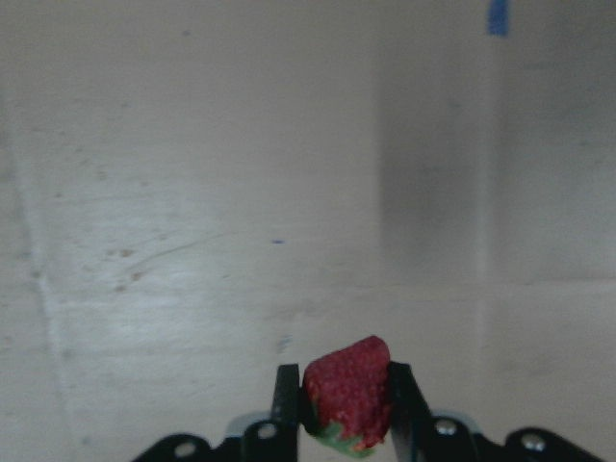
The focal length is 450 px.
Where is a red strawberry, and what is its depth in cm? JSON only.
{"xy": [345, 382], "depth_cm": 13.5}
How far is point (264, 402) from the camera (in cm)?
26.7
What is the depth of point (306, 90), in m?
0.226
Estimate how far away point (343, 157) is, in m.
0.234
